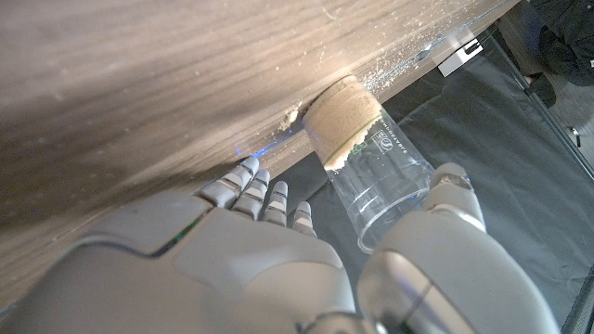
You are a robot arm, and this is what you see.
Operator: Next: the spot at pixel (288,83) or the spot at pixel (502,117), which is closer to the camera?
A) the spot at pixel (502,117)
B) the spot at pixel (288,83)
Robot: B)
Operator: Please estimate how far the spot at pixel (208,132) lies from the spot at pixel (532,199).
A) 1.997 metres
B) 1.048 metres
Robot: B)
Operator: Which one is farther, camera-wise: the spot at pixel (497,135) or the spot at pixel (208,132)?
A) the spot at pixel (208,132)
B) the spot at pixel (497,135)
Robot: B)
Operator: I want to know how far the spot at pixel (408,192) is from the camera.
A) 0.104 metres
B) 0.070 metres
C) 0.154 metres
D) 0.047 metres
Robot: C)
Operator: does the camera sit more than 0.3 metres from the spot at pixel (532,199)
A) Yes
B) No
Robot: A)
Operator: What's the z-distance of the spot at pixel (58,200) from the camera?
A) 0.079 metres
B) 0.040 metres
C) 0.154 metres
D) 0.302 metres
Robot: A)
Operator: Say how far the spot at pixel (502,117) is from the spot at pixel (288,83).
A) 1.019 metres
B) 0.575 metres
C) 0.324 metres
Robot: A)
